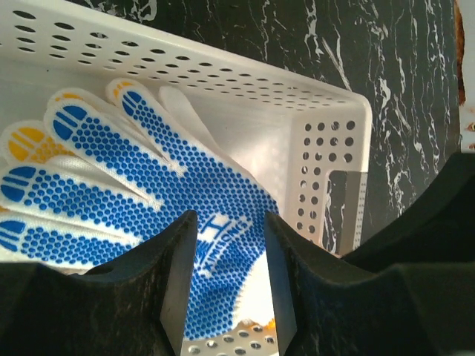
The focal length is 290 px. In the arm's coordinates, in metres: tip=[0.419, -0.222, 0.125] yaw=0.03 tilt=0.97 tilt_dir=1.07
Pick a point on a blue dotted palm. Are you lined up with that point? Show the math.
Blue dotted palm: pixel (191, 178)
Spot straight below the gripper: (185, 204)
Error right in the image ≈ 0.005 m
Error up in the image ≈ 0.017 m
Image right, in the arm's axes = (cos(yaw), sin(yaw)) = (cos(0.03), sin(0.03)) = (1.000, 0.030)
Image up, in the arm's axes = (-sin(yaw), cos(yaw)) = (-0.030, 1.000)
Move = error right × image right + error up × image up = 0.005 × (1.000, 0.030) + 0.017 × (-0.030, 1.000) = (0.004, 0.017) m
Target = tip + move = (0.419, -0.222) + (0.004, 0.017) = (0.423, -0.205) m
Length of the move = √(0.004² + 0.017²) = 0.017 m
Lined up (within 0.02 m)? 0.017 < 0.02, so yes
